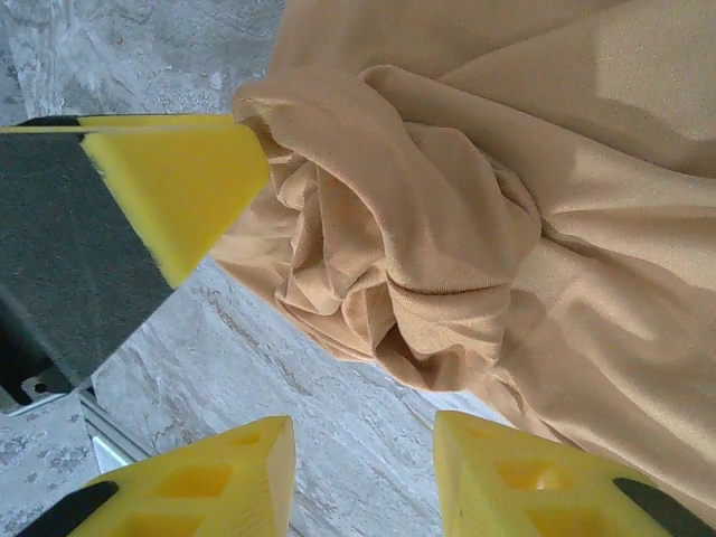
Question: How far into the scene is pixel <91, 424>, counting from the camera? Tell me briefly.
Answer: By my estimate, pixel <91, 424> is 63.2 centimetres from the camera.

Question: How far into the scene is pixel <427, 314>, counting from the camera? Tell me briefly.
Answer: By my estimate, pixel <427, 314> is 13.4 centimetres from the camera.

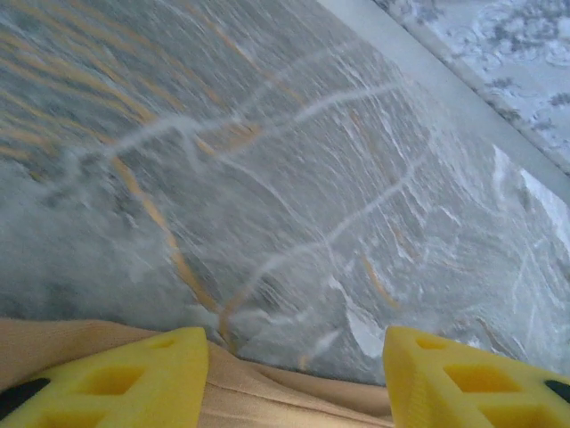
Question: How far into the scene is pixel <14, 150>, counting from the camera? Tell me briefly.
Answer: By my estimate, pixel <14, 150> is 7.3 centimetres from the camera.

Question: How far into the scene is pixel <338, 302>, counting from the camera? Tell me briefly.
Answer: By my estimate, pixel <338, 302> is 12.3 centimetres from the camera.

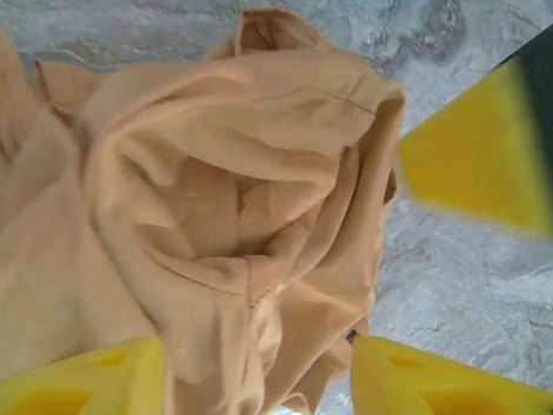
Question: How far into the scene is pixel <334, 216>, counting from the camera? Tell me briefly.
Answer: By my estimate, pixel <334, 216> is 21.5 centimetres from the camera.

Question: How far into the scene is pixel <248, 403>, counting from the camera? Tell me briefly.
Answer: By my estimate, pixel <248, 403> is 16.7 centimetres from the camera.

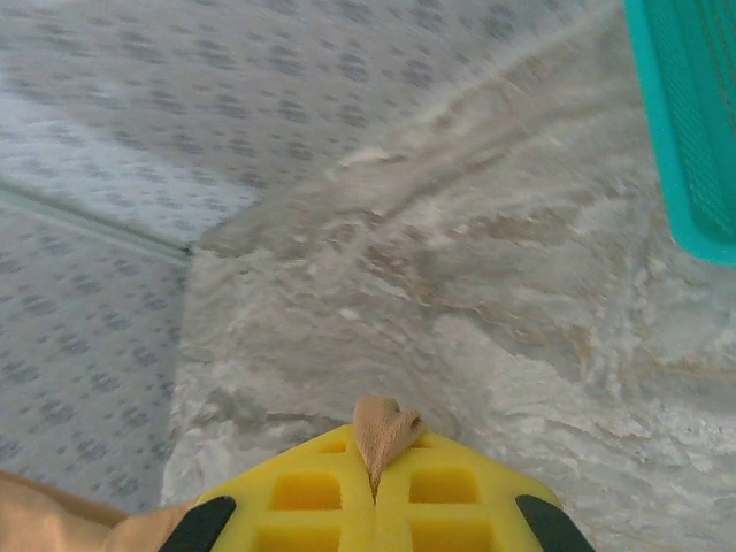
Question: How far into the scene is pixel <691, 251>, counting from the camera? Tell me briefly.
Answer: By my estimate, pixel <691, 251> is 27.6 centimetres from the camera.

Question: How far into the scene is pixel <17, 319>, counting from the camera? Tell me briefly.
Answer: By my estimate, pixel <17, 319> is 73.7 centimetres from the camera.

